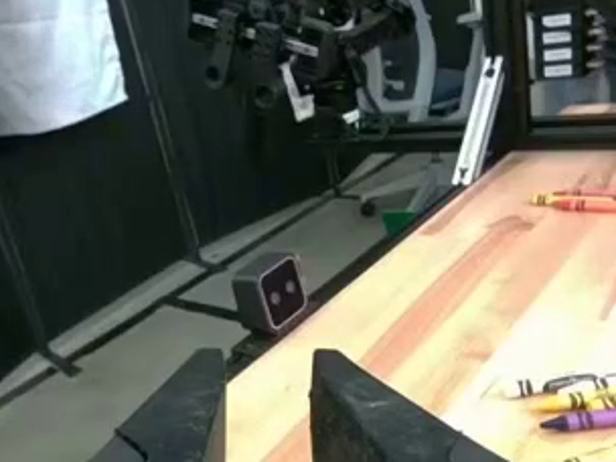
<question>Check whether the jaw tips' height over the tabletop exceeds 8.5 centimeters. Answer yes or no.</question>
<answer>Yes</answer>
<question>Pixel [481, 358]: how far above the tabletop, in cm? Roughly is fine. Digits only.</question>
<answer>0</answer>
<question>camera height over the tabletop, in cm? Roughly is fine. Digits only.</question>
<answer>23</answer>
